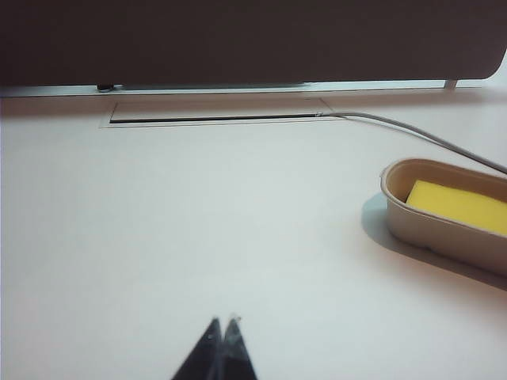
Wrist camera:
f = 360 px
With the gripper as reference, the yellow cleaning sponge @ x=459, y=206 sits to the right.
I need to move sideways to line up with the box @ x=444, y=226, and the move is one hundred fifty-nine millimetres to the right.
Looking through the camera, the yellow cleaning sponge @ x=459, y=206 is about three hundred thirty-nine millimetres away.
